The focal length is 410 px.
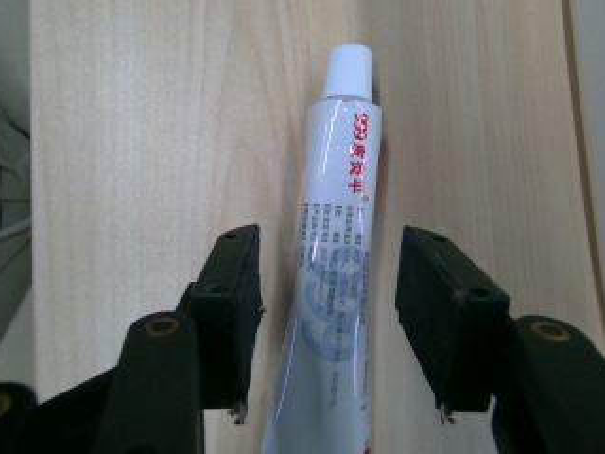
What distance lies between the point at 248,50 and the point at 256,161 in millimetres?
38

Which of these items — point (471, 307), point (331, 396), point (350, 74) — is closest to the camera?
point (471, 307)

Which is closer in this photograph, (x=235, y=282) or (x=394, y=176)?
(x=235, y=282)

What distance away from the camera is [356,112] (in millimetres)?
116

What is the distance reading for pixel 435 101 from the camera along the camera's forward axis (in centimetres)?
13.8

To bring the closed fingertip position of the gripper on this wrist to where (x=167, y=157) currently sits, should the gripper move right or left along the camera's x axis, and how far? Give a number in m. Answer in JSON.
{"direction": "left", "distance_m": 0.049}

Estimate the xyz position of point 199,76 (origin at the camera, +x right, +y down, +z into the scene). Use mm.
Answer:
(-34, -49, 134)

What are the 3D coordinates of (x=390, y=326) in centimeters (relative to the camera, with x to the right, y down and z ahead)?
(2.8, 3.1, 13.1)

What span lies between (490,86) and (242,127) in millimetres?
84

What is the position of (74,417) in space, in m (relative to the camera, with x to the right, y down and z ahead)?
(-0.033, 0.028, 0.058)

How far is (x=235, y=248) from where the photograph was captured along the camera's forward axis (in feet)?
0.29

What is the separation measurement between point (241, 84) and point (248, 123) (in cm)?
1.4

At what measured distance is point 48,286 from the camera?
126 millimetres

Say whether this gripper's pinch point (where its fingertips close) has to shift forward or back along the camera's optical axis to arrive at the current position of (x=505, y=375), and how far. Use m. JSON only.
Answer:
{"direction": "back", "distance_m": 0.044}

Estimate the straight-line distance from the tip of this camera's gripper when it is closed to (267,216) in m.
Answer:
0.03

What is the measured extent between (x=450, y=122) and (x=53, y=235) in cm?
13.4

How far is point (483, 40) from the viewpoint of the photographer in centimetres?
14.0

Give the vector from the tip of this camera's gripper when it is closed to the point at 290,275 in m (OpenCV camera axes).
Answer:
(-0.009, 0.009, 0.018)

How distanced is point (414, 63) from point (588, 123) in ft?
0.20

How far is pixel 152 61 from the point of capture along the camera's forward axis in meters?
0.13

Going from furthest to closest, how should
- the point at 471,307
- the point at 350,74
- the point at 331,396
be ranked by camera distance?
1. the point at 350,74
2. the point at 331,396
3. the point at 471,307

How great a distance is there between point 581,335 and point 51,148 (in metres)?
0.15

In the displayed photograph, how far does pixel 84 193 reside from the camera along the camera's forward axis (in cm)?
12.9

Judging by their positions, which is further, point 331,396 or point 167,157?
point 167,157

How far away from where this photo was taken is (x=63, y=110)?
5.13 inches

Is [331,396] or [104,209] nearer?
[331,396]

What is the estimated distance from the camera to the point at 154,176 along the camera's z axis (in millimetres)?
130
